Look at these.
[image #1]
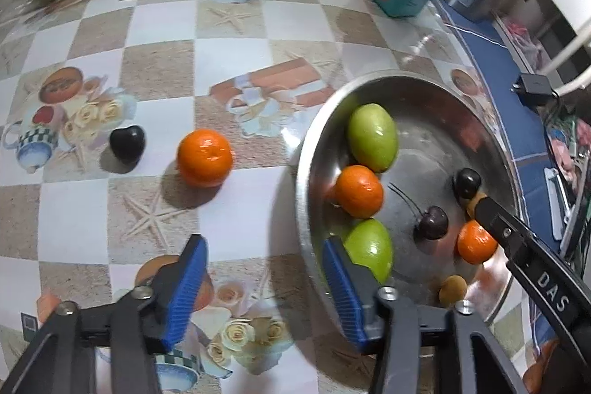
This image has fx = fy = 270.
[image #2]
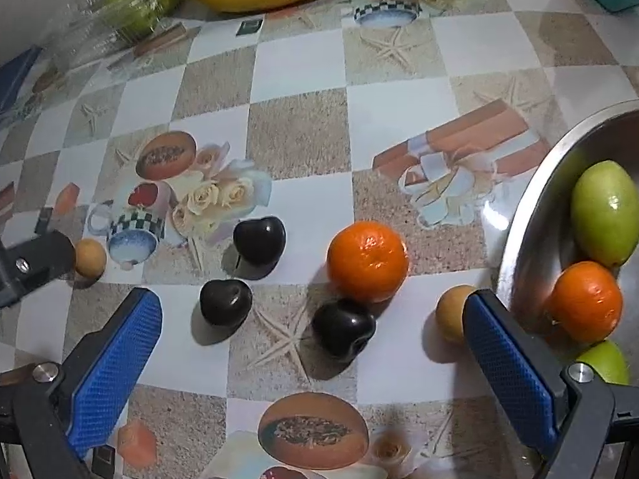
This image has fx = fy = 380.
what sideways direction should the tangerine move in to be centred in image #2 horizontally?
Left
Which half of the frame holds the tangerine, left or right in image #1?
Left
